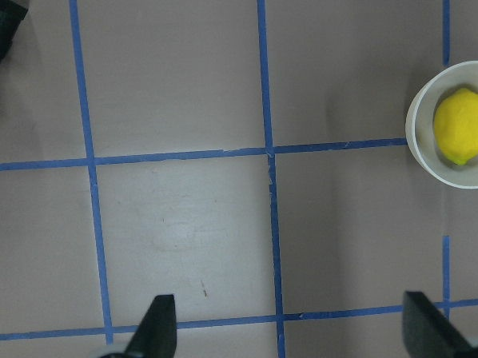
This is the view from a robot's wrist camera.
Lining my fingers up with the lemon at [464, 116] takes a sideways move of 9.2 in right.
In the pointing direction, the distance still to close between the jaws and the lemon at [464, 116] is 11.8 in.
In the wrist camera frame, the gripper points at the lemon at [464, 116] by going up.
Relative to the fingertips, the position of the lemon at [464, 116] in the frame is higher.
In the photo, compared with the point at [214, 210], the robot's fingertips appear lower.
